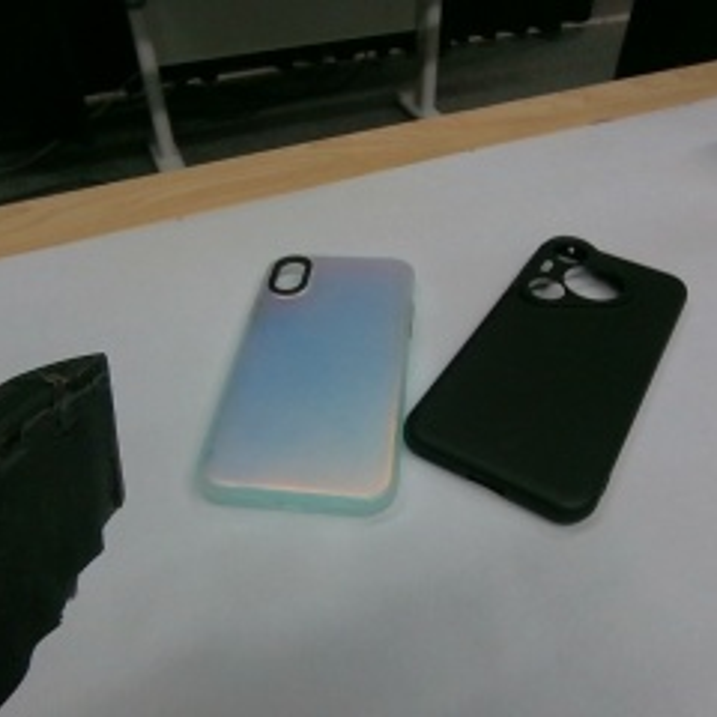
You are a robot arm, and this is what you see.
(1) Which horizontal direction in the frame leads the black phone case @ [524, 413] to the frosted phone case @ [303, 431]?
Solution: left
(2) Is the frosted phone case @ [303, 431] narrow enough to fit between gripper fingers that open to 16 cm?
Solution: yes
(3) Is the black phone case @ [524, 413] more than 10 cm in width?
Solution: no
